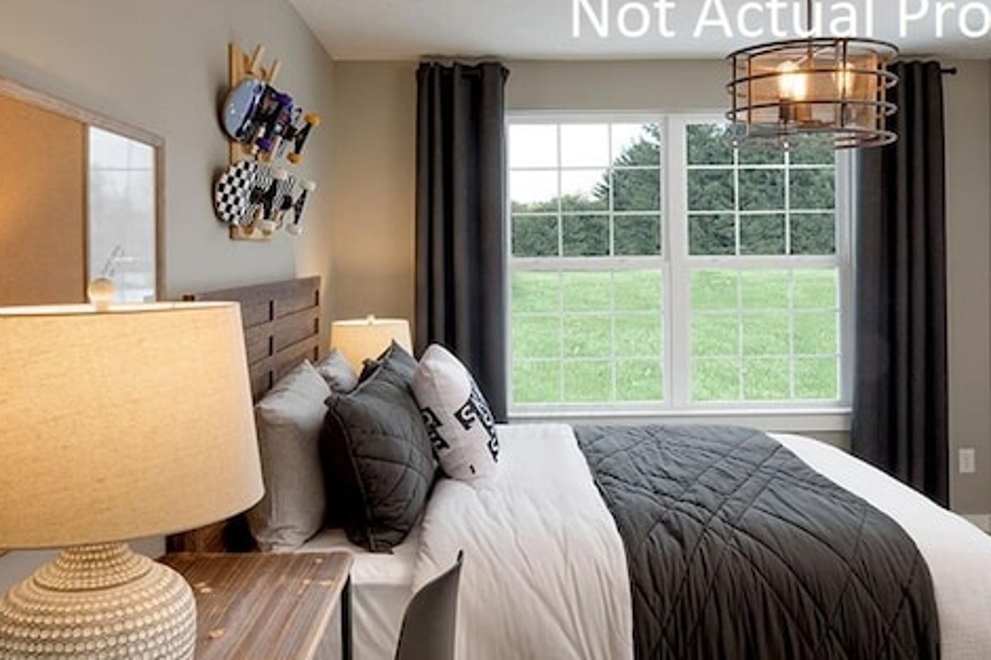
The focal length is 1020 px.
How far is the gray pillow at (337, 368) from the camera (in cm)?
338.3
